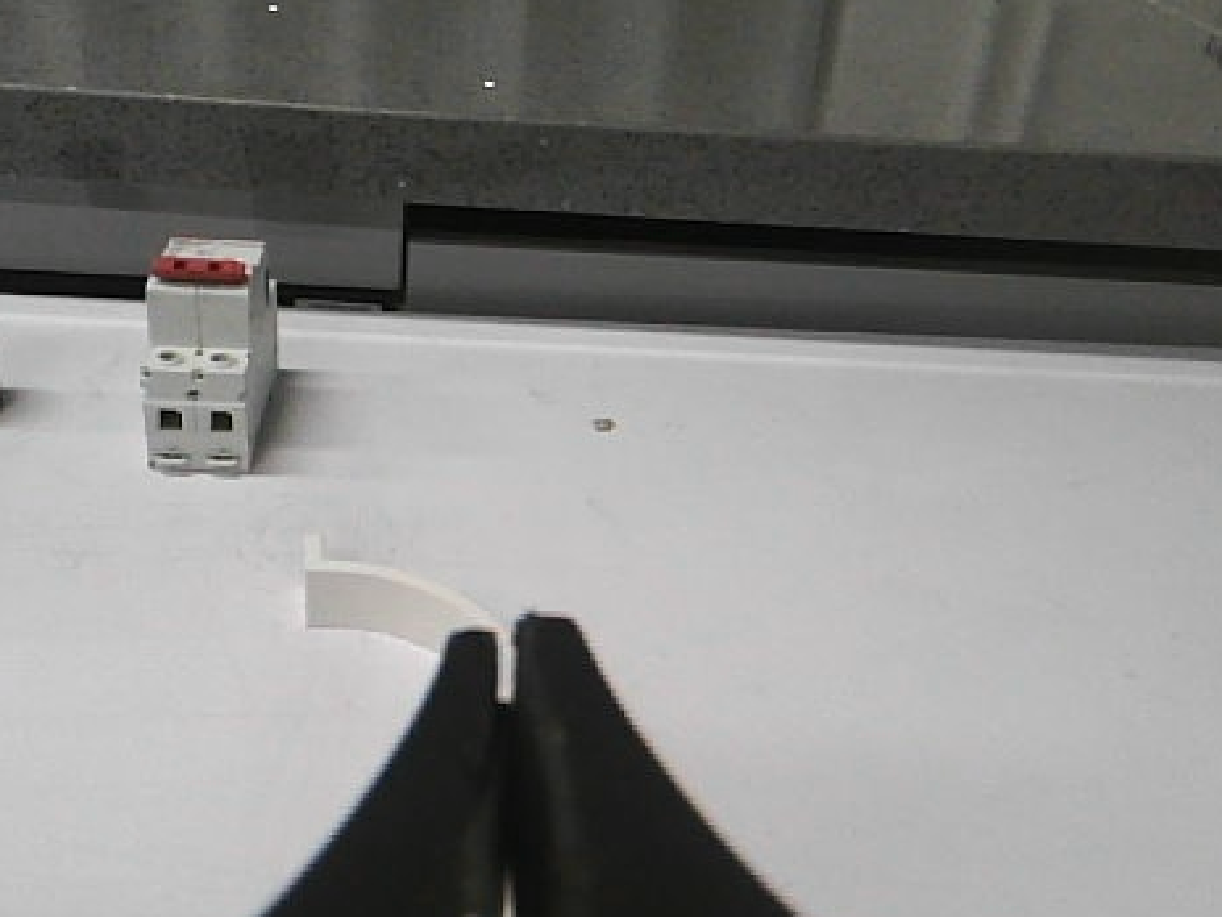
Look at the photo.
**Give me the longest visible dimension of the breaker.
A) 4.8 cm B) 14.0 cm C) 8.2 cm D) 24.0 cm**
C) 8.2 cm

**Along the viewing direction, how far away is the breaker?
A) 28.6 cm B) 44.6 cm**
B) 44.6 cm

